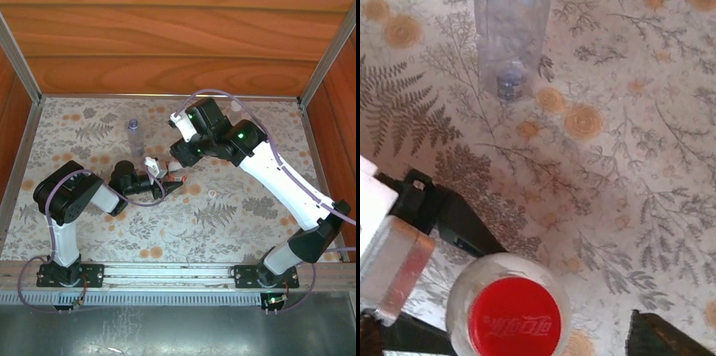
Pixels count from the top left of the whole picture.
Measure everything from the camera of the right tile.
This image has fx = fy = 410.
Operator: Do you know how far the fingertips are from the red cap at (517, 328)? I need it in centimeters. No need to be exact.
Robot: Around 3 cm.
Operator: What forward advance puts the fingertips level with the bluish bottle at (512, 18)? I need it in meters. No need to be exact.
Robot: Around 0.25 m.
